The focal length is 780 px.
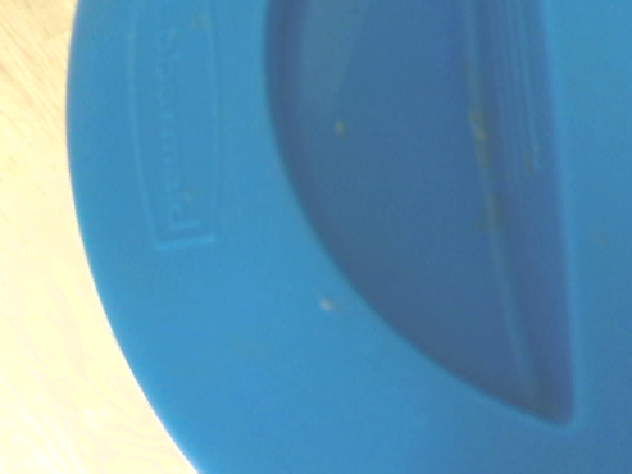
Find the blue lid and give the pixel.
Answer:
(423, 238)

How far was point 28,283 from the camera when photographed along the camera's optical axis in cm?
37.5

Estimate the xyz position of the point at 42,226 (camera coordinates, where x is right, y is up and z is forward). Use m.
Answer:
(-0.123, 0.005, 0.355)

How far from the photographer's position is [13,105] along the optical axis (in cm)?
31.4

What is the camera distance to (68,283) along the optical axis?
37.9 cm

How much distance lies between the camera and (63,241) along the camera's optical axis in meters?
0.362

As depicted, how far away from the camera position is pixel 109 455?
472 millimetres

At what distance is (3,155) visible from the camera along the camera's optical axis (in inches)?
12.90

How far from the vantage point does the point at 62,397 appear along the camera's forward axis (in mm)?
432

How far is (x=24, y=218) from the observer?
350mm

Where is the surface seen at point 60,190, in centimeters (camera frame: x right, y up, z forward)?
(-11.2, 2.1, 34.4)
